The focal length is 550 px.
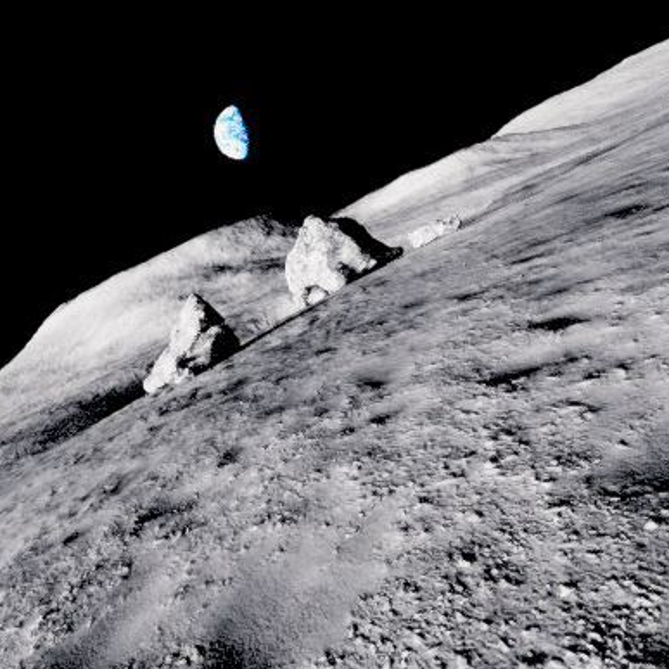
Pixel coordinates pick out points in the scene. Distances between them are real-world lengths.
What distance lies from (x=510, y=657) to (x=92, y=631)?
341cm

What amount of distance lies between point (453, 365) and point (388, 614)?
131 inches

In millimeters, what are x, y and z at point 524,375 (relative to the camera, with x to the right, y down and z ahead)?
(1669, 363, 4642)

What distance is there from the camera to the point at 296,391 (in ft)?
27.5

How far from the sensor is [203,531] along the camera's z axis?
512cm

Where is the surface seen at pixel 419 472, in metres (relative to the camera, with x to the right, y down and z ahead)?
(0.65, 1.02, 4.04)

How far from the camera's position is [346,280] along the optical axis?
37.1 m

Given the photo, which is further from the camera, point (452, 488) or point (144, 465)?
point (144, 465)

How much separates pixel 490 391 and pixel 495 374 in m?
0.35

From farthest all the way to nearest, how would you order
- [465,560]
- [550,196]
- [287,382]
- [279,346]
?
[550,196] → [279,346] → [287,382] → [465,560]

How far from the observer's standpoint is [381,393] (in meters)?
6.19

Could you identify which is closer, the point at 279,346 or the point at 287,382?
the point at 287,382

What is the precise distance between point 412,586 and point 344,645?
1.44 ft

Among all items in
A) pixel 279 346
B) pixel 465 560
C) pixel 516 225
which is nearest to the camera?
pixel 465 560

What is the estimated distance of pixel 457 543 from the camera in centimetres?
306

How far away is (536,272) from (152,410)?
40.1ft

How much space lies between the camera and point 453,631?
8.18 ft

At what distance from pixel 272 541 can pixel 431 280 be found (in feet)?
30.7

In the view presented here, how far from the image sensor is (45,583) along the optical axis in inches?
231

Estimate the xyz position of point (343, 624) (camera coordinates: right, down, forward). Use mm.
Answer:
(64, 1539, 2955)

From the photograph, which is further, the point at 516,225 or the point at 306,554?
the point at 516,225

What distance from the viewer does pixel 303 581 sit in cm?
353

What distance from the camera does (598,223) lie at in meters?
9.10
